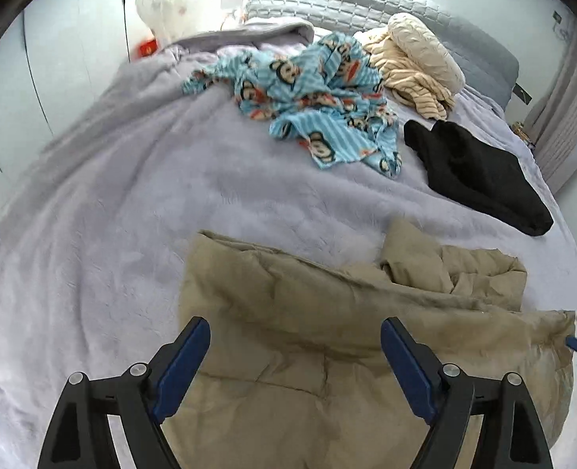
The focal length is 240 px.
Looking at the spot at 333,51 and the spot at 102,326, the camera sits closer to the spot at 102,326.
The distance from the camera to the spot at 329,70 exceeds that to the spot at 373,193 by 3.6 in.
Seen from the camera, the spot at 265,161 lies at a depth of 13.4 in.
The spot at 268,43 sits 29.5 in from the camera.
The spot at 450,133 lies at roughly 16.0 in from the camera.
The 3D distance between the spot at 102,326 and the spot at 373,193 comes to 14.9 in.
